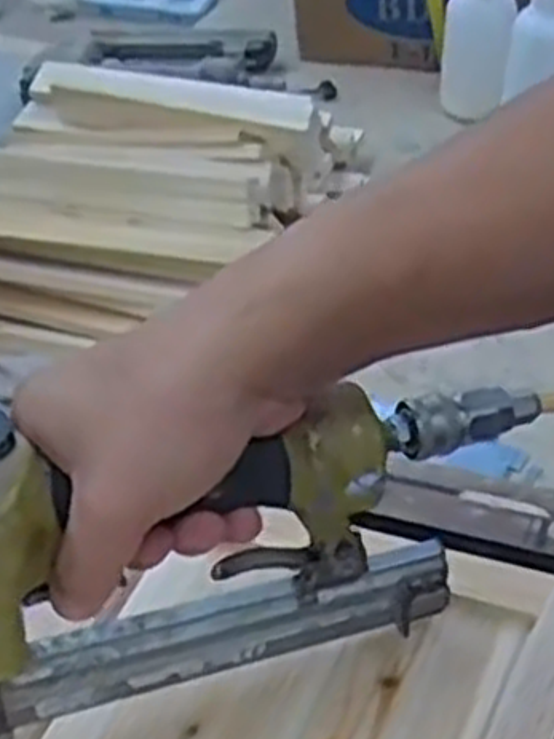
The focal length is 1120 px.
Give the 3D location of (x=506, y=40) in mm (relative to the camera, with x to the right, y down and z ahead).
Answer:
(177, -248, 887)

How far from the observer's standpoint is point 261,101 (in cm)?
78.5

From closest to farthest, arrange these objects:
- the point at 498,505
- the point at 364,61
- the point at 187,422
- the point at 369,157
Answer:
the point at 187,422 → the point at 498,505 → the point at 369,157 → the point at 364,61

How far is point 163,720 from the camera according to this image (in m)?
0.481

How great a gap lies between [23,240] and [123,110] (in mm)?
119

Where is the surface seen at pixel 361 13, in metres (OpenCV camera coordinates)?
(0.074, -0.298, 1.001)

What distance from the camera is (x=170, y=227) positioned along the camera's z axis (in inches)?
27.49

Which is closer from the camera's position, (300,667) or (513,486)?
(300,667)

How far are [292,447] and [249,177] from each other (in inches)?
12.52

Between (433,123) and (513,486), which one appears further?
(433,123)

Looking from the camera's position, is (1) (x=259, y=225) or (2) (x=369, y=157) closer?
(1) (x=259, y=225)

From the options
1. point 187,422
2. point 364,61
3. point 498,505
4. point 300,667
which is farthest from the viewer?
point 364,61

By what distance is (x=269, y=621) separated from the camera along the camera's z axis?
1.551 feet

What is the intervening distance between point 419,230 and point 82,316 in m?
0.383

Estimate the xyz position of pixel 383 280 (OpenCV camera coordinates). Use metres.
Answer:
(0.035, -0.029, 0.370)

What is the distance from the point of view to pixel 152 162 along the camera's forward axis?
0.719 m

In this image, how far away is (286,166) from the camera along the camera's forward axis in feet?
2.407

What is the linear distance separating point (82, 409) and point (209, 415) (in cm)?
4.5

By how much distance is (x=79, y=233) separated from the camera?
27.98 inches

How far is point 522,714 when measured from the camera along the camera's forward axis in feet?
1.518

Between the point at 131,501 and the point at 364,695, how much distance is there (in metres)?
0.173

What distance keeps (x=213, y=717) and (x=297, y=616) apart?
0.060 meters

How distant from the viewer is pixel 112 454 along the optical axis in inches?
14.89
